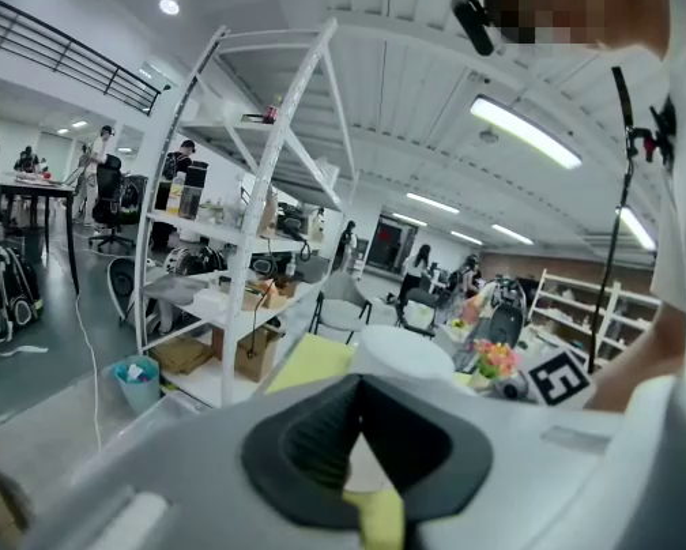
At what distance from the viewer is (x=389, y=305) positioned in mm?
4448

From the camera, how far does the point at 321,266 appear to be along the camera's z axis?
2072mm

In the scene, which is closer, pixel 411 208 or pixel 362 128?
pixel 362 128

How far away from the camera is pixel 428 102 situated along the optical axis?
1.809 metres

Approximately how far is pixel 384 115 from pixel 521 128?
177.4 cm

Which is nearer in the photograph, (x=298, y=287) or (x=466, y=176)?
(x=298, y=287)

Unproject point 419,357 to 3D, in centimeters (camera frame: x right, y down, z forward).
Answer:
(10.3, 11.2, 25.5)

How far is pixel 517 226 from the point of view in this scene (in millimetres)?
3822

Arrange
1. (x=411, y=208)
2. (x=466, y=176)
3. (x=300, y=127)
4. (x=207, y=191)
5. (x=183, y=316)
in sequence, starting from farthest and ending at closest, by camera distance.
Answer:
(x=411, y=208) → (x=207, y=191) → (x=466, y=176) → (x=300, y=127) → (x=183, y=316)

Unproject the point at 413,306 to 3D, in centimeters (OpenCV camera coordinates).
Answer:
(84.2, 38.7, 236.8)

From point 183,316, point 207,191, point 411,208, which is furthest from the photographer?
point 411,208

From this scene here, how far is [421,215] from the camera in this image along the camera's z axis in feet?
15.183

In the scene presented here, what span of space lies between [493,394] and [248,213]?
0.763 metres

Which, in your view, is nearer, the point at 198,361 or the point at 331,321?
the point at 198,361

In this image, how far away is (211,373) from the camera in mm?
1065

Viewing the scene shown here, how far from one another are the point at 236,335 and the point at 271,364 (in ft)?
1.918

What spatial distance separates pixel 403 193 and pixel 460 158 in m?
1.786

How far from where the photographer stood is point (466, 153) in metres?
2.482

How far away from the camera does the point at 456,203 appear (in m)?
4.309

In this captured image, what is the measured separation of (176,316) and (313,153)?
180.9 centimetres

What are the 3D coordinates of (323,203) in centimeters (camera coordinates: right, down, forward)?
(-21.5, -76.6, 212.9)

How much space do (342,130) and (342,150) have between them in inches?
15.05

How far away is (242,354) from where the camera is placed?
112.7 centimetres
